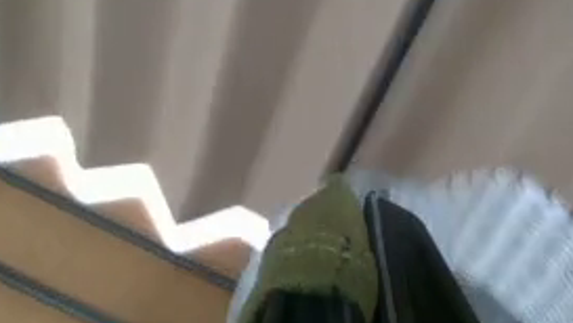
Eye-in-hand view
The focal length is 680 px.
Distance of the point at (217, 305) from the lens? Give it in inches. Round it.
38 in

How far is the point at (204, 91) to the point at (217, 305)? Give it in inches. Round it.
12 in

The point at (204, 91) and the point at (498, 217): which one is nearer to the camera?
the point at (498, 217)

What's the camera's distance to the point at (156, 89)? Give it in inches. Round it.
39 in

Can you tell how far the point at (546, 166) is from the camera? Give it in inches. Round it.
35 in

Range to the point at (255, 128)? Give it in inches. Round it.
40 in

